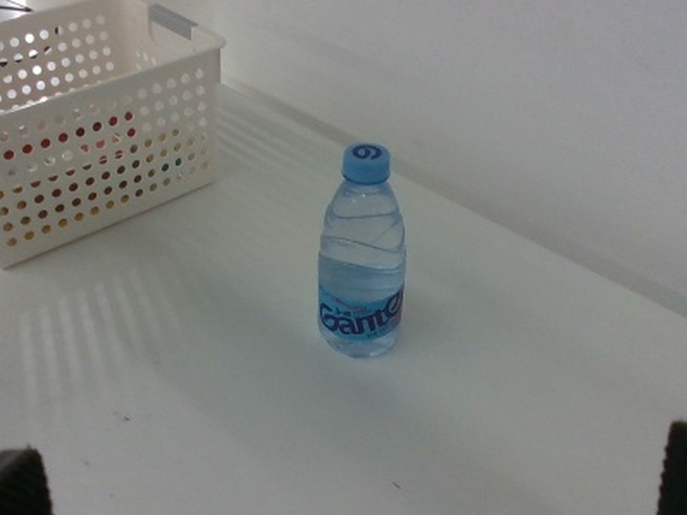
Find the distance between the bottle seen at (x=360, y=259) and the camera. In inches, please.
21.4 inches

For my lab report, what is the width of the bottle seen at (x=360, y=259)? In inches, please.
2.4 inches

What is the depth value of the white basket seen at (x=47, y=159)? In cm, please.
64.1 centimeters

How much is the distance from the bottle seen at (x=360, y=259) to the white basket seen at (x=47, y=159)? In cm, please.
28.5 centimeters

